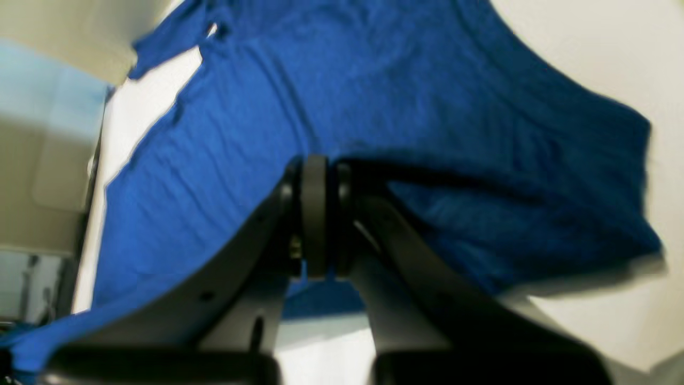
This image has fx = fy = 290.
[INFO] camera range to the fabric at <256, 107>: 10.9 inches
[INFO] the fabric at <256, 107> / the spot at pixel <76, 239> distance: 26.3 inches
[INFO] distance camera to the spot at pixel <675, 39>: 4.2 inches
